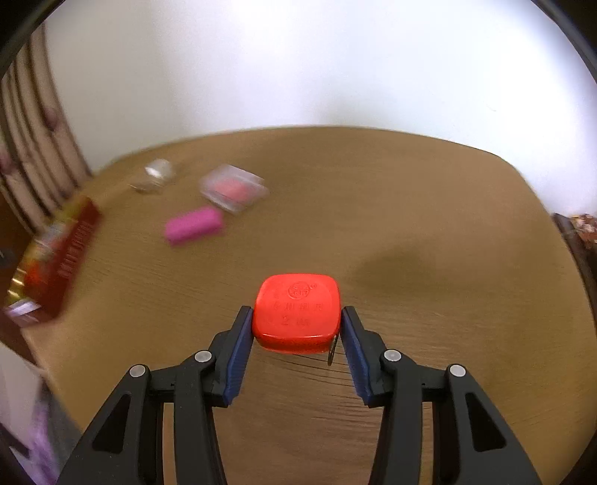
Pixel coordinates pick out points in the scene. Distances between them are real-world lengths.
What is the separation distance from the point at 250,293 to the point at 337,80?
1.408 feet

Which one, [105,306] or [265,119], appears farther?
[265,119]

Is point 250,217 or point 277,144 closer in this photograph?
point 250,217

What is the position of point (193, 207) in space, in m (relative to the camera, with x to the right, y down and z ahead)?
(-0.153, -0.072, 0.318)

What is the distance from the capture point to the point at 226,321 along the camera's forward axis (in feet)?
0.651

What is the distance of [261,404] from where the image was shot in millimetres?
150

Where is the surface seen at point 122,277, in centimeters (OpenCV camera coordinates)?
(-23.6, 3.2, 24.9)

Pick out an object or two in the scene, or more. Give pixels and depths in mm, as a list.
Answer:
- counter (429, 231): 244 mm
- red tape measure (296, 312): 112 mm

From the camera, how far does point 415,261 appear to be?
0.219m

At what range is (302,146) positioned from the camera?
15.96 inches

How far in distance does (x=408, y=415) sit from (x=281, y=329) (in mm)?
71

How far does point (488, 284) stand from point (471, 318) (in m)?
0.056

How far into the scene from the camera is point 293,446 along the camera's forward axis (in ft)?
0.414

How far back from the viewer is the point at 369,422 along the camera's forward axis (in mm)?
130

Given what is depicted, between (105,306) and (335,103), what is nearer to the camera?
(105,306)

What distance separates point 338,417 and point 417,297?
0.426 feet

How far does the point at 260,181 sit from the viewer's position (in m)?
0.338

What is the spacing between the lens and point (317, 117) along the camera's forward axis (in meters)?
0.431
